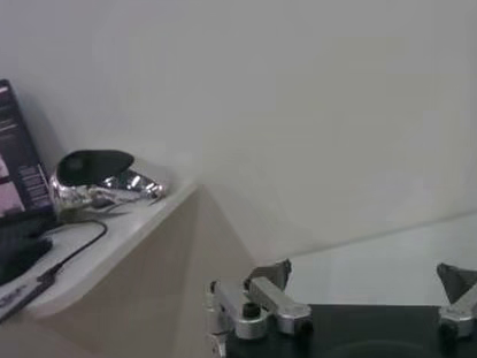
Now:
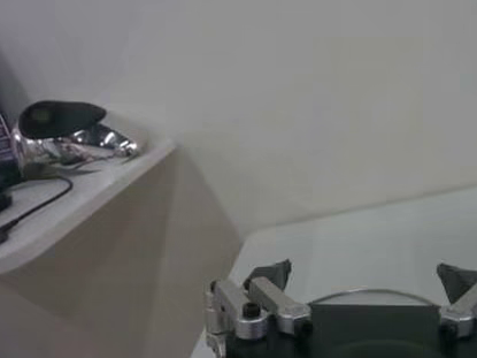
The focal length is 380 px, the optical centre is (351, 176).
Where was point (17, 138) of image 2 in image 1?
[54, 186]
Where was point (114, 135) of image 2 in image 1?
[140, 178]
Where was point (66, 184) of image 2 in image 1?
[101, 227]
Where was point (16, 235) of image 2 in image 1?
[62, 277]
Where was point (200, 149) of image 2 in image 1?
[220, 187]
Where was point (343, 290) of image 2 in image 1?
hidden
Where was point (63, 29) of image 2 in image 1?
[95, 84]
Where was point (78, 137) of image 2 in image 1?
[108, 182]
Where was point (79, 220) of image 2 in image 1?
[116, 261]
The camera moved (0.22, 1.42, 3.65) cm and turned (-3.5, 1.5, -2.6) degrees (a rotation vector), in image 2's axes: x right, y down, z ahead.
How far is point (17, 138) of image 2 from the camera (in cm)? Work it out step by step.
In image 1: (54, 186)
Lens distortion: small
Corrected for the turn = (54, 186) rotated by (3.5, -1.5, 2.6) degrees = (38, 149)
Shift in x = 38 − 17 = 21 px
Pixels from centre = 38 − 351 = -313 px
Depth = (focal length × move right − pixels from centre × move ahead) / shift = (380 × 0.22 − (-313) × 3.65) / 21 = (83.6 − (-1142.45)) / 21 = 1226.05 / 21 = 58.4 cm
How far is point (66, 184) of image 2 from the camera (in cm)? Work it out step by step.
In image 1: (101, 227)
Lens distortion: small
Corrected for the turn = (101, 227) rotated by (3.5, -1.5, 2.6) degrees = (86, 193)
Shift in x = 86 − 66 = 20 px
Pixels from centre = 86 − 351 = -265 px
Depth = (focal length × move right − pixels from centre × move ahead) / shift = (380 × 0.22 − (-265) × 3.65) / 20 = (83.6 − (-967.25)) / 20 = 1050.85 / 20 = 52.5 cm
